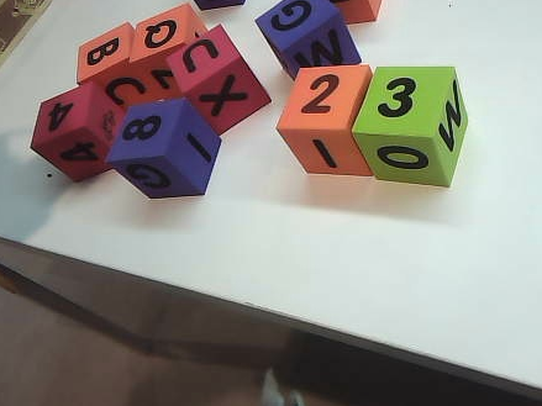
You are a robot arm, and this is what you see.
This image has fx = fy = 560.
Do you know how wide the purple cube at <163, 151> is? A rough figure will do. around 67 mm
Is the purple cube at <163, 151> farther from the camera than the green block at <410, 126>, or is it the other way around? the purple cube
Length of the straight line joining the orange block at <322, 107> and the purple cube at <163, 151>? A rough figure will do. around 113 mm
